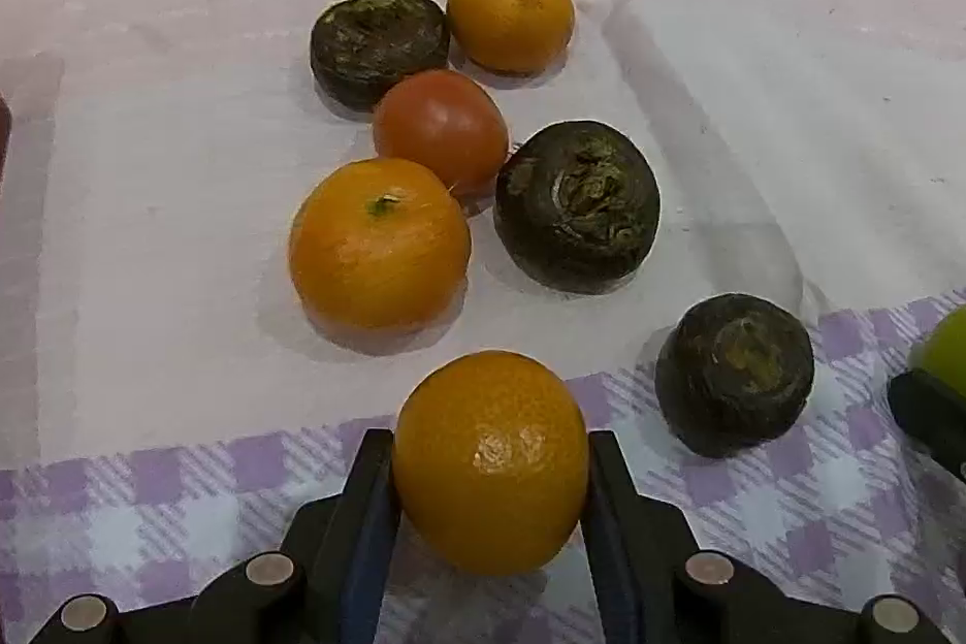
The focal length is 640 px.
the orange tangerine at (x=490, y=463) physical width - 34 millimetres
